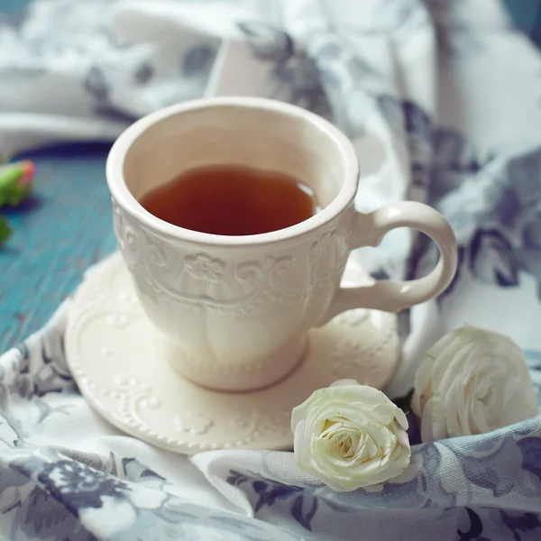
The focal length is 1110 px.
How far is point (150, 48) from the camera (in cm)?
57.6
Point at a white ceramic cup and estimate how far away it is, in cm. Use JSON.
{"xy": [266, 270], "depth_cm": 38.5}
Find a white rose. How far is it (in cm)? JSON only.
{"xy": [472, 385], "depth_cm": 40.4}
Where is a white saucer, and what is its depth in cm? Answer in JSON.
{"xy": [189, 405], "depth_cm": 42.8}
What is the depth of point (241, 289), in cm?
38.8
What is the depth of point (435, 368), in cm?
40.6
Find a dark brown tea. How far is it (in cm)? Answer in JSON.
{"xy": [232, 201], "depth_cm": 46.4}
